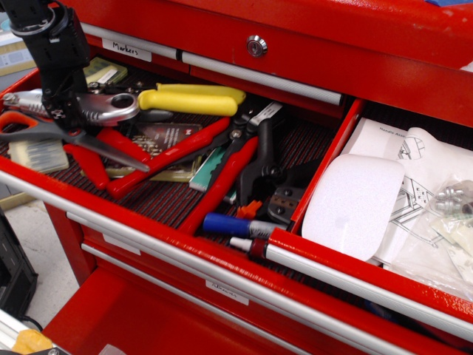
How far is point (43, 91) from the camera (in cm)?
40.2
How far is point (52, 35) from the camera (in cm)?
39.2
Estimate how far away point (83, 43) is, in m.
0.414
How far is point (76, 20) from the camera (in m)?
0.404
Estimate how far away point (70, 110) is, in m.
0.429
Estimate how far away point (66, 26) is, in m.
0.391
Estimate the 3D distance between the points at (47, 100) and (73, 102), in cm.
2.3
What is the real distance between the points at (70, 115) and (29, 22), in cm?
9.5
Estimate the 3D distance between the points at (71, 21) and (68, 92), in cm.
6.6
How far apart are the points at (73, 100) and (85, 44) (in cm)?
5.4
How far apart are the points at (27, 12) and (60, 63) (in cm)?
5.4
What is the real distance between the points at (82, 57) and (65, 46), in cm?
1.7
